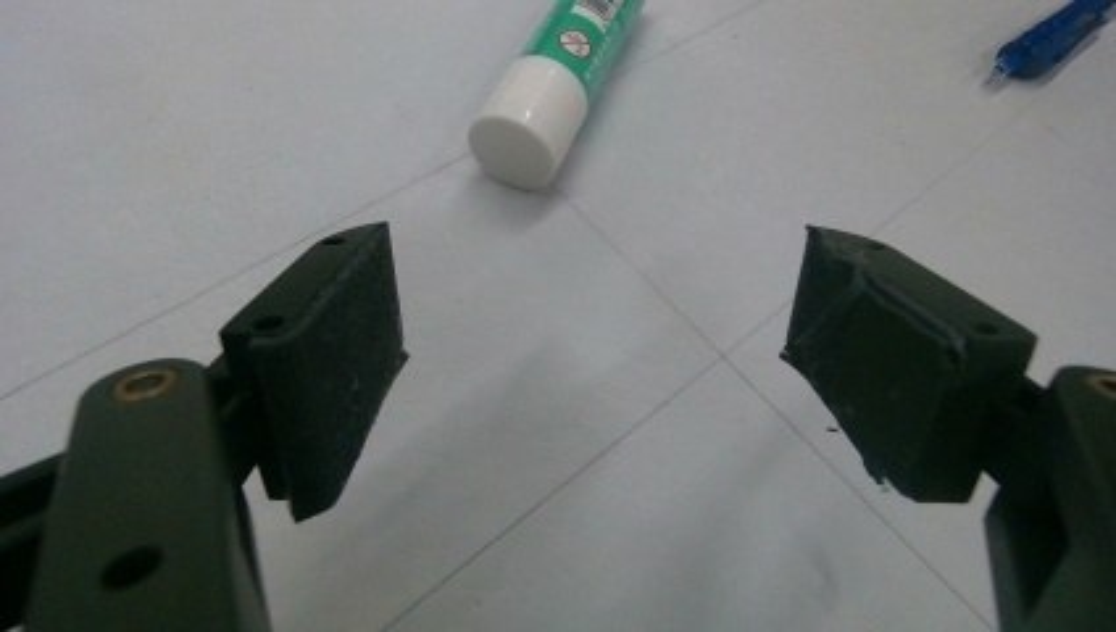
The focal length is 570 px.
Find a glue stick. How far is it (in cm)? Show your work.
Pixel: (559, 72)
Edge pixels: (516, 61), (589, 101)
Size in pixels = √((589 − 516)² + (101 − 61)²) = 83 px
Actual size ≈ 2.3 cm
Depth = focal length × actual size / size in pixels = 570 × 2.3 / 83 = 15.8 cm
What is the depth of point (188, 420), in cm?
6.4
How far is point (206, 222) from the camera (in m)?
0.155
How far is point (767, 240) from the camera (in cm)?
15.8
